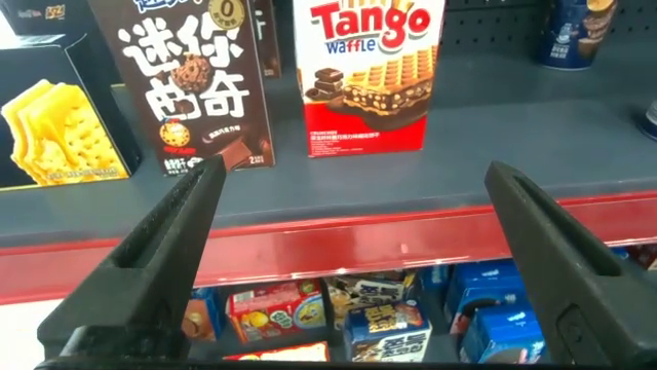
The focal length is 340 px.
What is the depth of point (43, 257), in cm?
22.4
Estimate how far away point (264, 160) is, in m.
0.27
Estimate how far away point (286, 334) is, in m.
0.59
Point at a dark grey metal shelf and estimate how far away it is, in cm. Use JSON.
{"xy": [451, 169], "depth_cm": 26.9}
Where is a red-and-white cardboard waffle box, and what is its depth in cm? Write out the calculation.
Location: (371, 71)
Edges: (298, 78), (434, 78)
Size in the image = 434 - 298 = 136 px
True size ~ 10.1 cm
Depth = focal length * true size / size in the image = 340 * 10.1 / 136 = 25.2 cm
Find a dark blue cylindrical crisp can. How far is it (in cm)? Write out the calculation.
Location: (580, 30)
Edges: (547, 22), (602, 40)
Size in the image = sqrt((602 - 547)**2 + (40 - 22)**2) = 58 px
True size ~ 6.4 cm
Depth = focal length * true size / size in the image = 340 * 6.4 / 58 = 37.5 cm
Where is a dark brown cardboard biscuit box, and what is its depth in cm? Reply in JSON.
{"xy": [195, 83], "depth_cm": 22.5}
